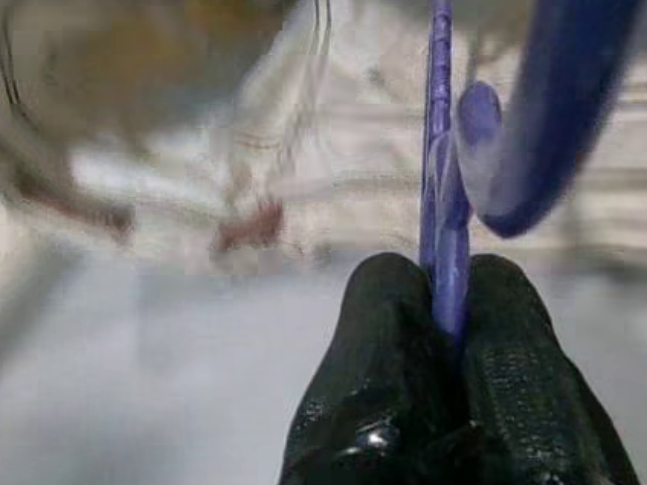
### What is the depth value of the spot at pixel (446, 252)? Tell me briefly.
The spot at pixel (446, 252) sits 7.7 cm from the camera.

### If you measured from the camera, would the spot at pixel (104, 366) or the spot at pixel (646, 186) be closer? Use a full sentence.
Checking the spot at pixel (104, 366) against the spot at pixel (646, 186), the one with less depth is the spot at pixel (646, 186).

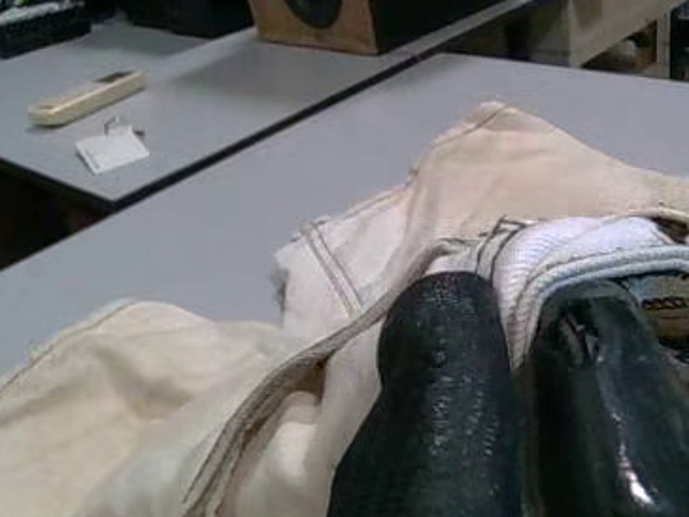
### What is the depth value of the spot at pixel (546, 197)? Tell me briefly.
The spot at pixel (546, 197) sits 47.9 cm from the camera.

### If you measured from the camera, would the spot at pixel (518, 138) or the spot at pixel (63, 95) be closer? Use a full sentence.
Checking the spot at pixel (518, 138) against the spot at pixel (63, 95), the one with less depth is the spot at pixel (518, 138).

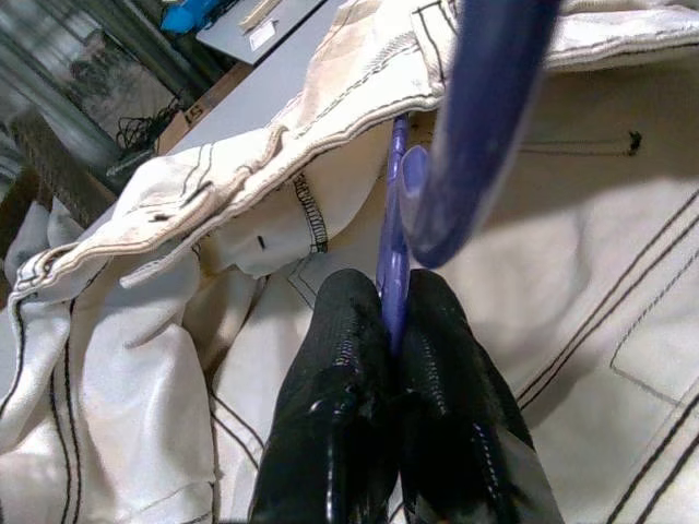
### What is the depth value of the spot at pixel (572, 263)? Tell me briefly.
The spot at pixel (572, 263) sits 15.8 cm from the camera.

### If you measured from the camera, would the spot at pixel (73, 468) or the spot at pixel (393, 253) be closer? Use a full sentence.
Checking the spot at pixel (73, 468) against the spot at pixel (393, 253), the one with less depth is the spot at pixel (393, 253).

